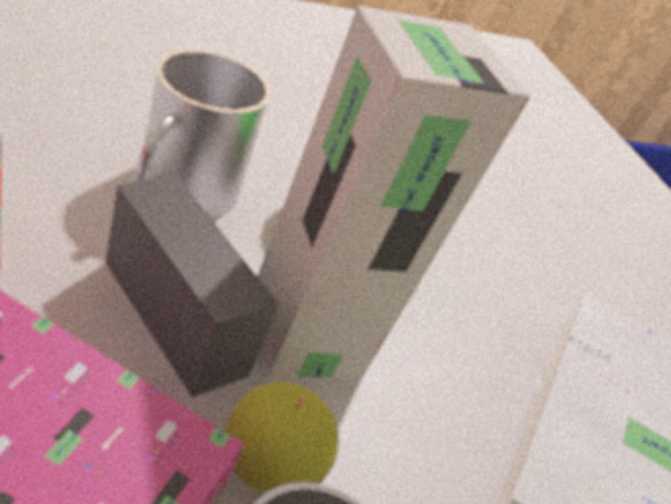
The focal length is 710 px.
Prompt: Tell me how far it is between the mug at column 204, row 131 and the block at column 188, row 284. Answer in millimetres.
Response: 148 mm

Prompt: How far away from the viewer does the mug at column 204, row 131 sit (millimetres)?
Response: 503 mm

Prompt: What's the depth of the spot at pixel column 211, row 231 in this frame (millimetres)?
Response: 439 mm

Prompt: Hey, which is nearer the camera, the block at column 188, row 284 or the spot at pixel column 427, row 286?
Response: the block at column 188, row 284

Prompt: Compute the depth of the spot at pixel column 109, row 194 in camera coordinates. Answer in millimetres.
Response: 540 mm

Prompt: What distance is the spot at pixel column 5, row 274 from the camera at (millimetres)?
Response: 445 mm

